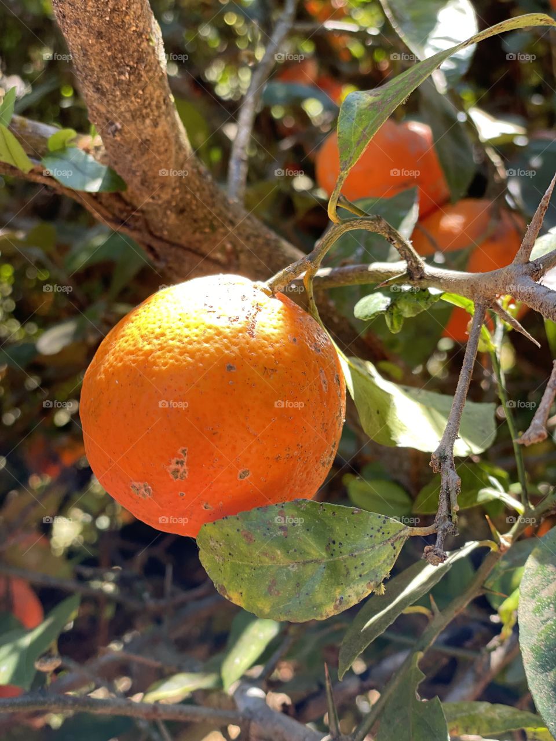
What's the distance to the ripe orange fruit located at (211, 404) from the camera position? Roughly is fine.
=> About 11 inches from the camera.
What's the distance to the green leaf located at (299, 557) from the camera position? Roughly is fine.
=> About 11 inches from the camera.
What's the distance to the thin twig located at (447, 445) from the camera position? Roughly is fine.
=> About 10 inches from the camera.
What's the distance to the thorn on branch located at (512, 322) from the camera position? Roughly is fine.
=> About 11 inches from the camera.
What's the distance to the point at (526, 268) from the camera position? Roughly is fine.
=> About 10 inches from the camera.
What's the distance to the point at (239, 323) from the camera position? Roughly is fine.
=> About 11 inches from the camera.
